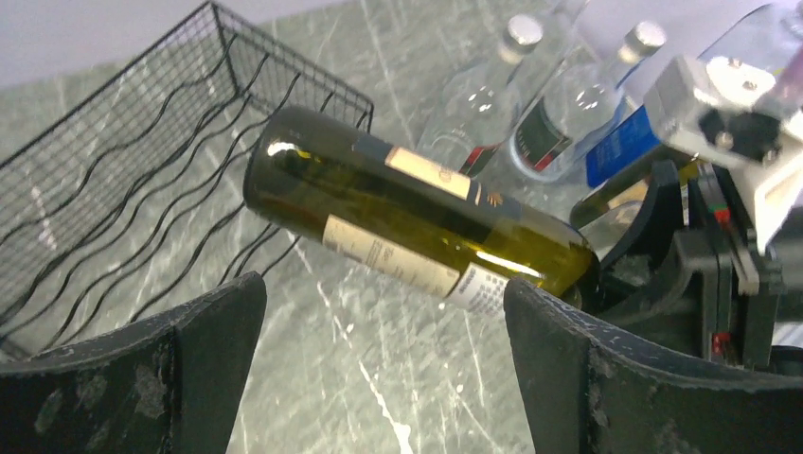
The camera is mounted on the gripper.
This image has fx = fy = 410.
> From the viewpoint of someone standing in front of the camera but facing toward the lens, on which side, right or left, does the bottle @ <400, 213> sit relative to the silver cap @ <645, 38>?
Right.
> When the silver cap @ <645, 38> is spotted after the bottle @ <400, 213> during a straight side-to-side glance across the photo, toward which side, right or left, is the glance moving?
Right.
